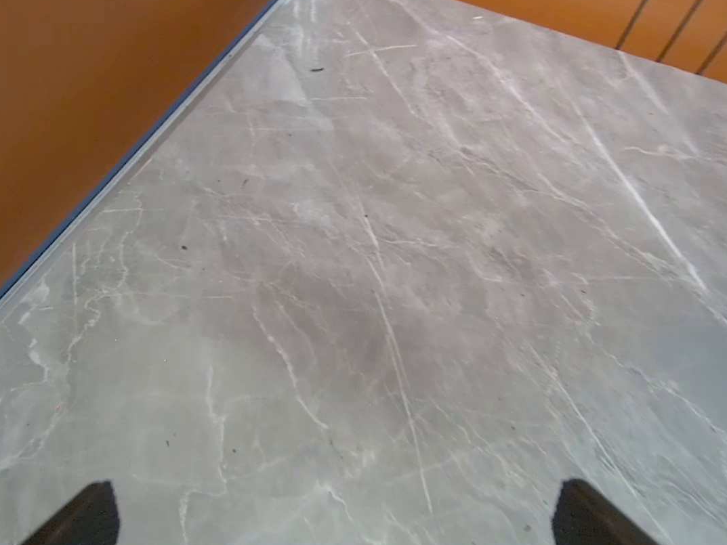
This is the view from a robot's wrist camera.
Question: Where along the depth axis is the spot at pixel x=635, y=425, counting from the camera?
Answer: about 0.270 metres

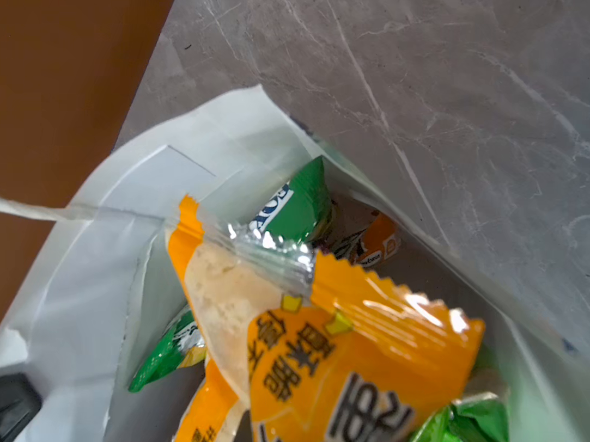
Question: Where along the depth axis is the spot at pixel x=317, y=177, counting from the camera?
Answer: about 0.171 metres

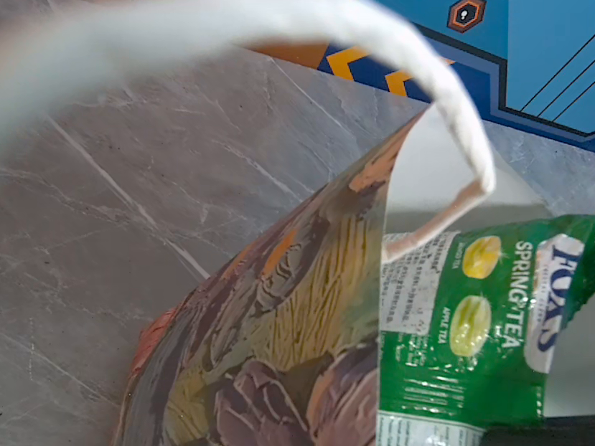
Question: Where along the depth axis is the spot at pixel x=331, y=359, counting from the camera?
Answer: about 0.104 metres

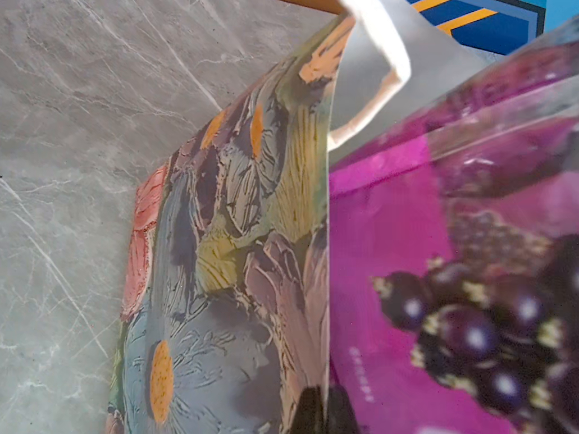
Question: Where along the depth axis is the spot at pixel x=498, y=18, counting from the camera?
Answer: about 0.534 metres

